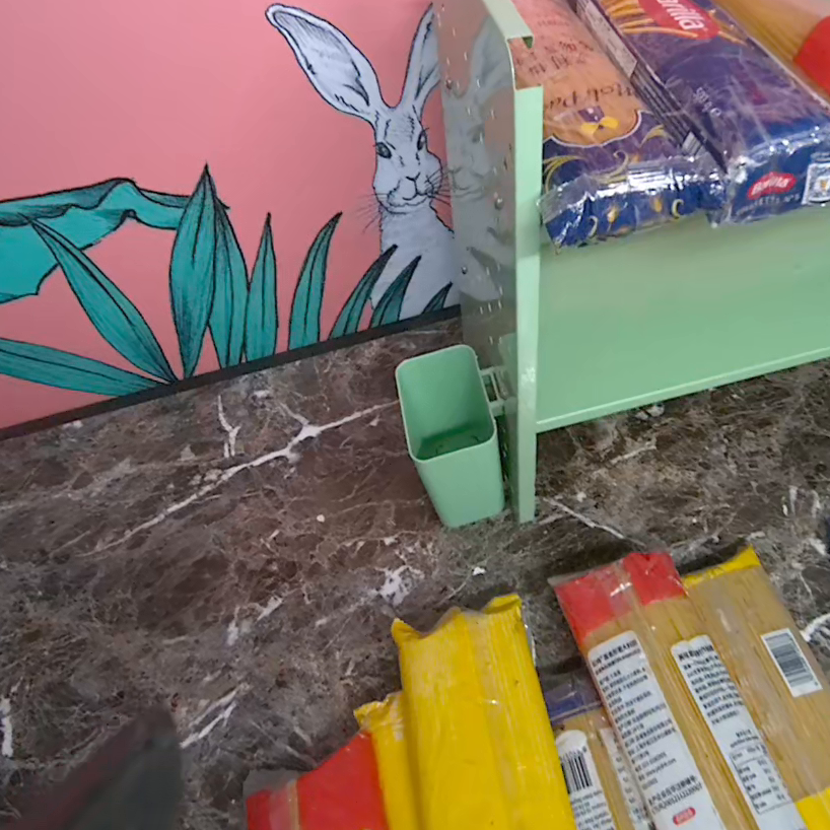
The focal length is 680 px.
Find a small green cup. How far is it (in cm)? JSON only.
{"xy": [442, 391], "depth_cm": 52.9}
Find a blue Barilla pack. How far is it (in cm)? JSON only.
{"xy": [712, 82], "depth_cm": 33.5}
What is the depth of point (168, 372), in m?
0.666
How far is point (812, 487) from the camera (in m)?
0.556
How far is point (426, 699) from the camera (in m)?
0.413
